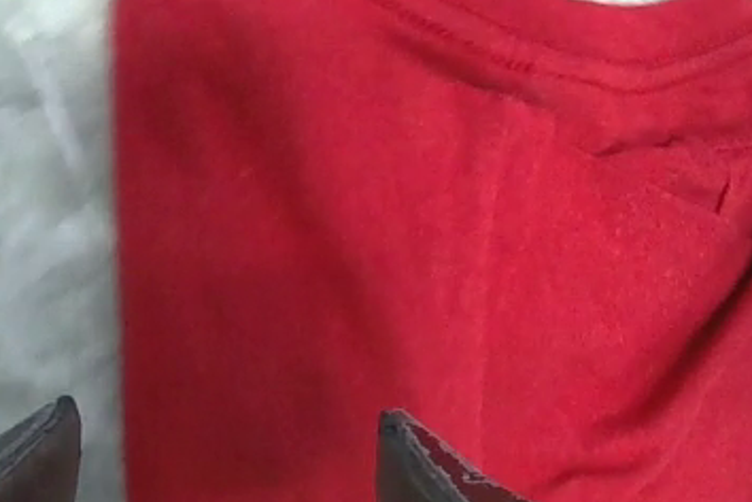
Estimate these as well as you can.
Along the approach axis only, how far from the fingertips to the red cloth seen at column 428, row 183, in inches? Roughly is fine.
Answer:
3 inches
What side-to-side motion aligns the claw with the red cloth seen at column 428, row 183, in inches? Roughly is fine.
Answer:
2 inches right
